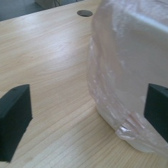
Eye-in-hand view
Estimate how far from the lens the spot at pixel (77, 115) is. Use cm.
22.4 centimetres
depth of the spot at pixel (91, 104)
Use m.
0.240 metres
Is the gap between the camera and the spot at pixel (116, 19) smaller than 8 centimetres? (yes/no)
no
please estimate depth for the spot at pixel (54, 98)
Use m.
0.240 metres
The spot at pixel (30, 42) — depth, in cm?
33.8 centimetres
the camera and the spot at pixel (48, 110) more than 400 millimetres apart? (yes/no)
no
